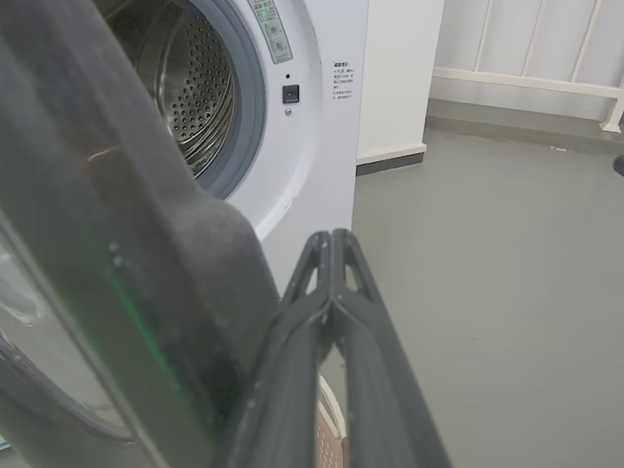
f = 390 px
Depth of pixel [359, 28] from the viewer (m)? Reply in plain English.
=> The estimated depth of pixel [359, 28] from the camera is 0.465 metres.
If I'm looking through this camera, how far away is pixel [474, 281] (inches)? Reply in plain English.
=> Pixel [474, 281] appears at a camera distance of 36.4 inches.
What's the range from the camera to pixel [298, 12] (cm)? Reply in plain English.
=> Along the camera's viewing axis, pixel [298, 12] is 43.9 centimetres out.
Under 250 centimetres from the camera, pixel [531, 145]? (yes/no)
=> Yes
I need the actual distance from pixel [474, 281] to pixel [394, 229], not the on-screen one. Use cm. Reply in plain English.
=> The distance of pixel [474, 281] from pixel [394, 229] is about 26.9 centimetres.
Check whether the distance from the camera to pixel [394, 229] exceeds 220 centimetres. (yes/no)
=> No
